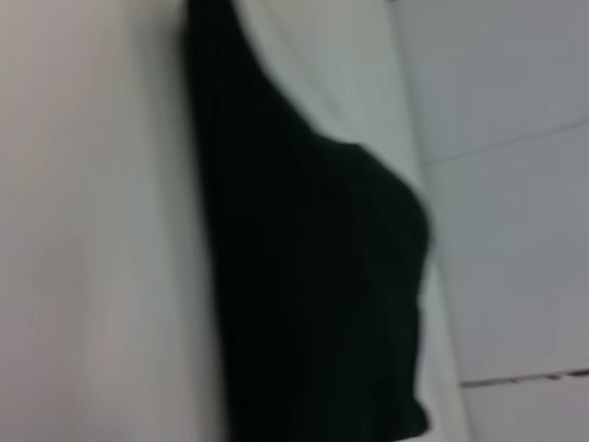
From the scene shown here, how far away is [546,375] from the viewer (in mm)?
789

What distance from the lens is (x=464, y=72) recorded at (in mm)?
1021

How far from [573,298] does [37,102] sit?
2.662 ft

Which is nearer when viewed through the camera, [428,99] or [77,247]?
[77,247]

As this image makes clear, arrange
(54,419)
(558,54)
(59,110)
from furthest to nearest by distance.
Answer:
(558,54)
(59,110)
(54,419)

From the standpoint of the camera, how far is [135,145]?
0.219 meters

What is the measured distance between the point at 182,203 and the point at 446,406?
1.895ft

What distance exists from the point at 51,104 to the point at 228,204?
0.110 metres

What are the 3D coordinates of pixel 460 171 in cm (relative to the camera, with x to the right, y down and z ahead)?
(29.3, -9.0, 95.9)

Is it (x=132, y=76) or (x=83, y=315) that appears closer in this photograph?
(x=83, y=315)

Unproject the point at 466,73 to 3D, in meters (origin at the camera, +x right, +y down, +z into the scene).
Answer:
(0.320, -0.273, 1.019)

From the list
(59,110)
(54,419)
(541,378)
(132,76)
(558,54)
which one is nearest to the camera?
(54,419)

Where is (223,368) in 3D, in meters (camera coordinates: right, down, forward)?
(-0.028, 0.062, 0.240)

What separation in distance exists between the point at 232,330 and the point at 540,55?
2.989ft

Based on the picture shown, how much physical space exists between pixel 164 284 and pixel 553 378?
28.68 inches

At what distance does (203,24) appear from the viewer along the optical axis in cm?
30.3

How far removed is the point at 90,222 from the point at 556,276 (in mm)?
796

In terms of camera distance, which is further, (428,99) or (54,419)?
(428,99)

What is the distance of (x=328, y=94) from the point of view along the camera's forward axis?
522mm

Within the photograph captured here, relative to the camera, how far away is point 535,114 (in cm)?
93.7

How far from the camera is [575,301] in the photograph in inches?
31.78

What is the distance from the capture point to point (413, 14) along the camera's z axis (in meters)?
1.107

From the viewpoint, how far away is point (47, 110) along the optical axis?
7.07 inches
